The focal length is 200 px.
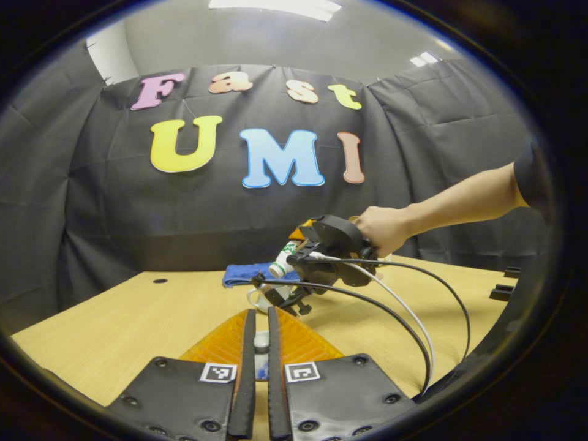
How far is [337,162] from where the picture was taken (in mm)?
942

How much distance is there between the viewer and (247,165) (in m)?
0.803

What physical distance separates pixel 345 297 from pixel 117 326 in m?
0.557

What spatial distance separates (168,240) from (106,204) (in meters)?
0.382

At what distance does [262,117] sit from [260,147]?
0.215 m

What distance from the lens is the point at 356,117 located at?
1032 millimetres

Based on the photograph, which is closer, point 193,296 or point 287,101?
point 193,296

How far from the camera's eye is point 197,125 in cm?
74.9

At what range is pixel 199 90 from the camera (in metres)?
0.772

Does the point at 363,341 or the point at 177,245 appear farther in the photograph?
the point at 177,245

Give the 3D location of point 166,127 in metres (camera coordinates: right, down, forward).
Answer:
(-0.589, -0.526, 0.696)

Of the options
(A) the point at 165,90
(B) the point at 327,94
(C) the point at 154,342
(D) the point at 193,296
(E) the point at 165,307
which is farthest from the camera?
(B) the point at 327,94

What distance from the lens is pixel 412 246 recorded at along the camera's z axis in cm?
91.4

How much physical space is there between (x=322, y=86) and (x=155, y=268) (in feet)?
5.061

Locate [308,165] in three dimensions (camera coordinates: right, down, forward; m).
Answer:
(0.075, -0.293, 0.884)

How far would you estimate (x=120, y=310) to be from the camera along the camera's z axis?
11.36 inches

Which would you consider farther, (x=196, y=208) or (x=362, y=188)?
(x=362, y=188)

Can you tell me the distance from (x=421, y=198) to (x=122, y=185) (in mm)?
1489

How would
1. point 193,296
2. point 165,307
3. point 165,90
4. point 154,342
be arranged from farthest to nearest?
1. point 165,90
2. point 193,296
3. point 165,307
4. point 154,342

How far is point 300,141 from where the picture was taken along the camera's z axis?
0.885m

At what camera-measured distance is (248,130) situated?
822 millimetres

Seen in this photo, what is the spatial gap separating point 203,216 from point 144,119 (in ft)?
2.314

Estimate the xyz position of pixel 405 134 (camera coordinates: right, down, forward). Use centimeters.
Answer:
(73.3, -59.7, 97.0)
